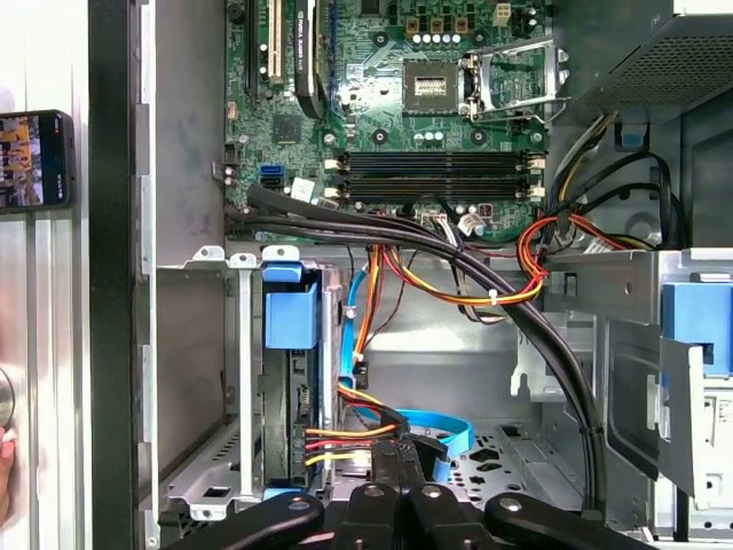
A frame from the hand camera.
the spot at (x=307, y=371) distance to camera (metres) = 0.218
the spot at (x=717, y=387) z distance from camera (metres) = 0.200
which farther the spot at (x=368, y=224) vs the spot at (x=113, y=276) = spot at (x=368, y=224)
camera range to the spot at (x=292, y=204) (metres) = 0.283
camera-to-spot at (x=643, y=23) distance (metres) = 0.225
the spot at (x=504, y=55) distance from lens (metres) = 0.343
